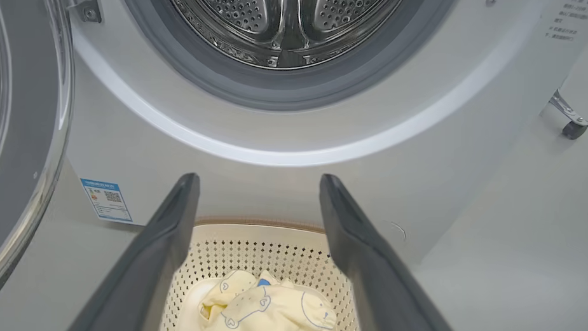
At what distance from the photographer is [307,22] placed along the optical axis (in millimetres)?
584

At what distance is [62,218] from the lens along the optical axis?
0.551 meters

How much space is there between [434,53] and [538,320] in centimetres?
50.4

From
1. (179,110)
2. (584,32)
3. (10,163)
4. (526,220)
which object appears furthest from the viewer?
(526,220)

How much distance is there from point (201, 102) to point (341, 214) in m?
0.321

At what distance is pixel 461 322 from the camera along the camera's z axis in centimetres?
53.8

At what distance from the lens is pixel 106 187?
46.9cm

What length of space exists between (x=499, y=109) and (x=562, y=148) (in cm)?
78.3

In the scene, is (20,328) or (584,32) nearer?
(584,32)

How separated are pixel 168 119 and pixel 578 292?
0.753 m

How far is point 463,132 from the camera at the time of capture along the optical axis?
36.6cm

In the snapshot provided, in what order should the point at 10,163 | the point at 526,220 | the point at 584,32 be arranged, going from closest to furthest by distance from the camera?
the point at 10,163 → the point at 584,32 → the point at 526,220

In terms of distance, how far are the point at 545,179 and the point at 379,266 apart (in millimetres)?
952

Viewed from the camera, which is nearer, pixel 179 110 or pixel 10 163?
pixel 10 163

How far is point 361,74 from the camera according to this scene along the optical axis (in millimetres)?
337

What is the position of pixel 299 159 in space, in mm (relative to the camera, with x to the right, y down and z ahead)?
(8, -8, 416)

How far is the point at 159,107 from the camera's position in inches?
14.82

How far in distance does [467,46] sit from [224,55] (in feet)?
0.836

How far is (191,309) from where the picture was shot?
0.467 meters

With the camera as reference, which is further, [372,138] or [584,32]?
[372,138]

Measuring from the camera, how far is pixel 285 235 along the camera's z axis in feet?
1.541

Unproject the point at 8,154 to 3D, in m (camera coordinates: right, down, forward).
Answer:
(-0.209, -0.006, 0.206)

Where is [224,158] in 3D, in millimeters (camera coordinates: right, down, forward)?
(-91, -9, 411)
